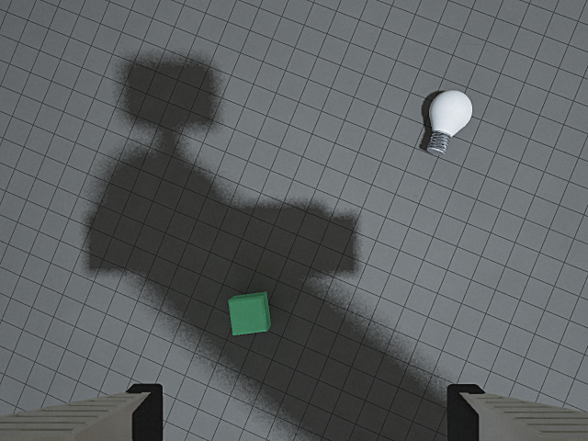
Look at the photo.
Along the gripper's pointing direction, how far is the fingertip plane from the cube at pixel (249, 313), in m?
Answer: 0.174 metres forward.
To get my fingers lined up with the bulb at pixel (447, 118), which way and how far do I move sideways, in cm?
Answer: I'd say 10.1 centimetres right.
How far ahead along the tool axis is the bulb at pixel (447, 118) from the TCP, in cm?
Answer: Approximately 17.2 centimetres.
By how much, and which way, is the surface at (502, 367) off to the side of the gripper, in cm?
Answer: About 14.7 centimetres right, I think.
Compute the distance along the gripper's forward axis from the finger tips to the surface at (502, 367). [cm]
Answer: About 19.1 centimetres.
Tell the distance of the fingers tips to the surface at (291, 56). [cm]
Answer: The gap is 27.9 centimetres.
